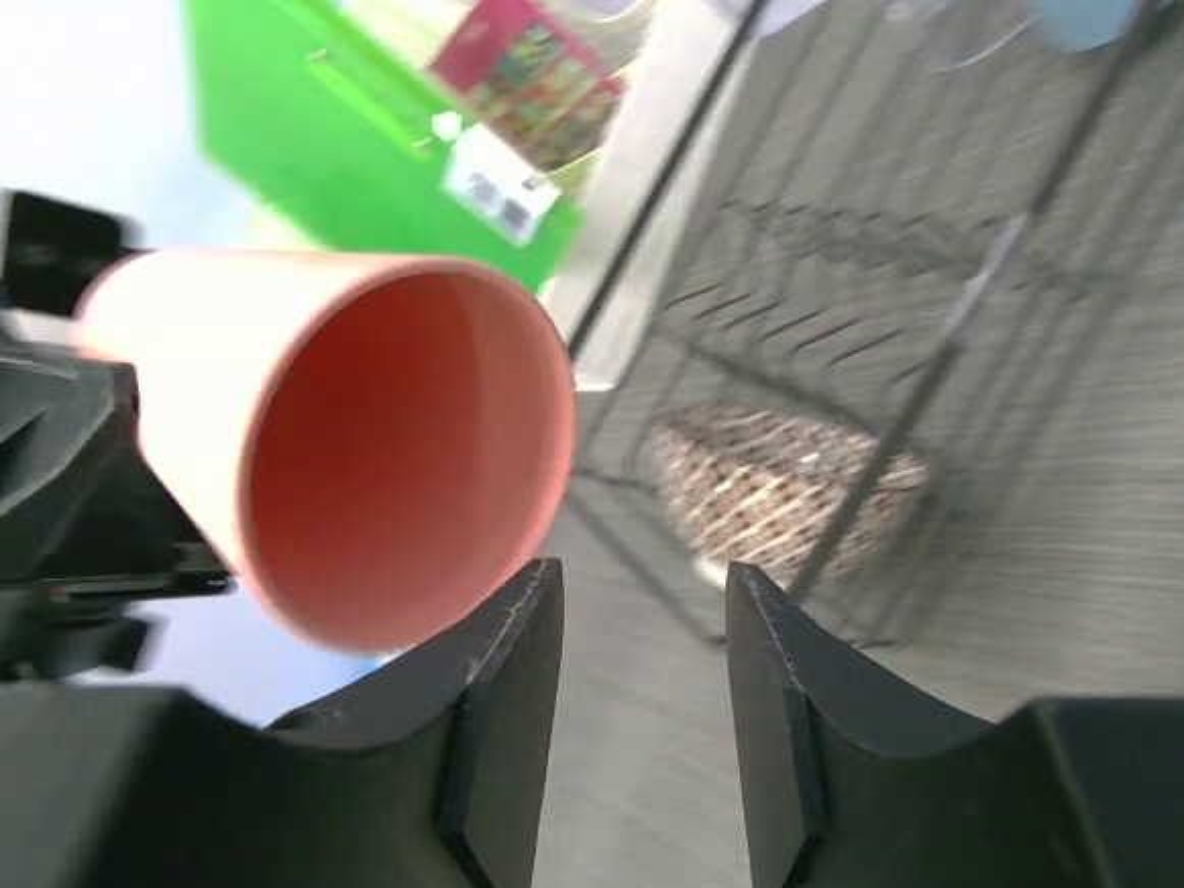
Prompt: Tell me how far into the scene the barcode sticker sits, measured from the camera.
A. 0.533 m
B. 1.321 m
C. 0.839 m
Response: A. 0.533 m

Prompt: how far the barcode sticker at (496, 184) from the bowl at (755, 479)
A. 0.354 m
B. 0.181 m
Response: A. 0.354 m

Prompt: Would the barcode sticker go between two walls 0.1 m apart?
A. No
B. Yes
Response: B. Yes

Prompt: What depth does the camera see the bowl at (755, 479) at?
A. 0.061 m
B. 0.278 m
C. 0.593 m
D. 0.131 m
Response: B. 0.278 m

